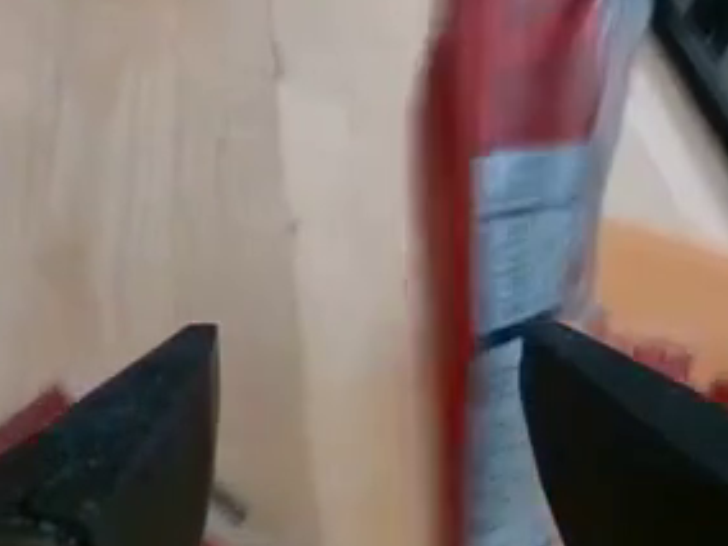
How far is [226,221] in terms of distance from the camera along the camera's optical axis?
31.4cm

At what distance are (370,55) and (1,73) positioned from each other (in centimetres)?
19.2

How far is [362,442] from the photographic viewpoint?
28.2 centimetres

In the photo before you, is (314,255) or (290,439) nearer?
(290,439)

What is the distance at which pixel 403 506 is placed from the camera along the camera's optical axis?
0.901ft

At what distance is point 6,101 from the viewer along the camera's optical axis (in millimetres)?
301

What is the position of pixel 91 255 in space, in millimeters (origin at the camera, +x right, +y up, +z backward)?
(-94, 6, -276)

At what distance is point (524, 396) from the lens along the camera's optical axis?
10.8cm

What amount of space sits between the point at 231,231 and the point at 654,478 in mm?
248

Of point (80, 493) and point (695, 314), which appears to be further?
point (695, 314)

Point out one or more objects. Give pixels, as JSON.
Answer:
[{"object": "held bag", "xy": [506, 208]}]

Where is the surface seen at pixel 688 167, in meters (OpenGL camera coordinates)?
(0.189, 0.063, -0.500)

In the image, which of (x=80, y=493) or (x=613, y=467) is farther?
(x=613, y=467)

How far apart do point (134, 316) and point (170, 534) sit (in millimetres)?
199

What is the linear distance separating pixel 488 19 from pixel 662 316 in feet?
0.81

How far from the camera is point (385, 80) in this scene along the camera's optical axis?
41.9cm

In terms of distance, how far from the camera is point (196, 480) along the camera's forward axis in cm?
9.0

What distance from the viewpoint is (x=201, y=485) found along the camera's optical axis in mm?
93
